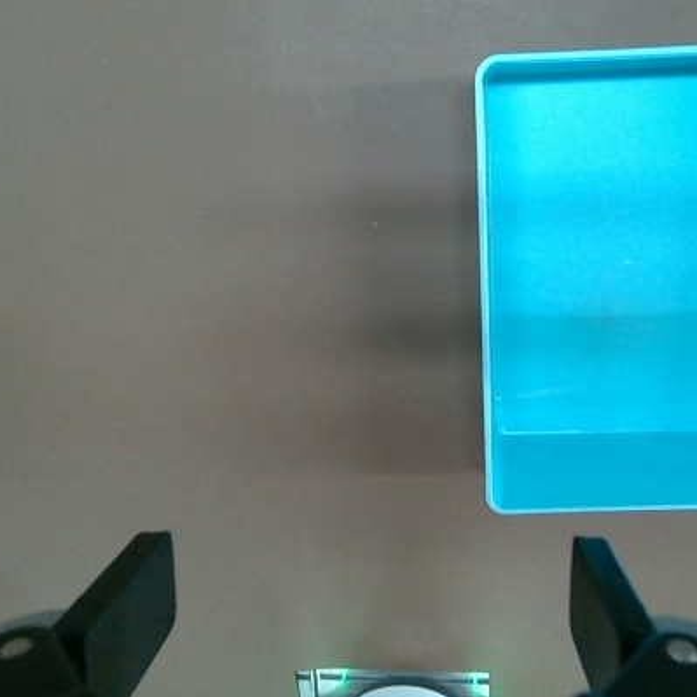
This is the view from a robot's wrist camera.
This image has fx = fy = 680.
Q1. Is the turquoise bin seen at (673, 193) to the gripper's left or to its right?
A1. Right

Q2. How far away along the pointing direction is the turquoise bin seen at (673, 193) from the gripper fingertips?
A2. 36.9 cm

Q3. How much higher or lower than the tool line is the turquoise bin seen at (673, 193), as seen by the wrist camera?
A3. 10.7 cm up

